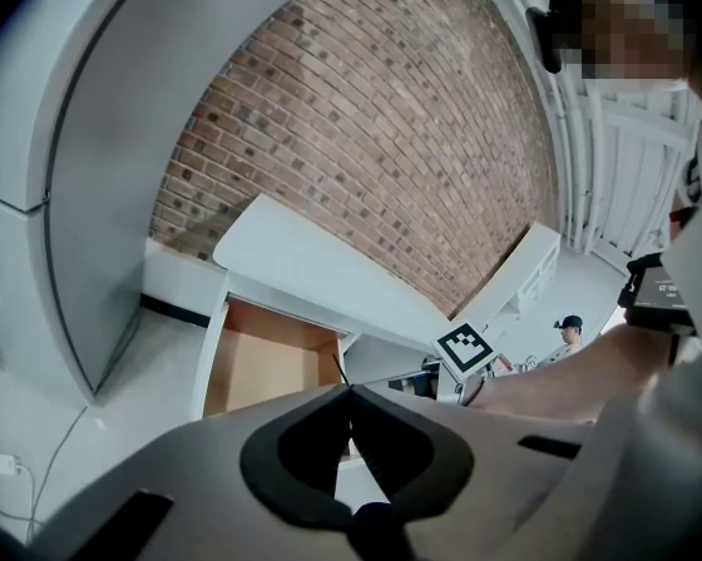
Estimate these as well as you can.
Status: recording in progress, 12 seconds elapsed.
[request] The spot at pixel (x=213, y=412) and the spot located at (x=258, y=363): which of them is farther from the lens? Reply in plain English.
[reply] The spot located at (x=258, y=363), it's more distant.
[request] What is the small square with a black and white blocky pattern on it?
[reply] It is a printed fiducial marker, the kind used for visual tracking.
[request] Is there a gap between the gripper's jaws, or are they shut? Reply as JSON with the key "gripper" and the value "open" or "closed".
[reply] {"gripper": "closed"}
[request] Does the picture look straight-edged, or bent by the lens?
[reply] It looks strongly bent, as if taken through a fisheye lens.
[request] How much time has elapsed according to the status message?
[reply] 12 seconds
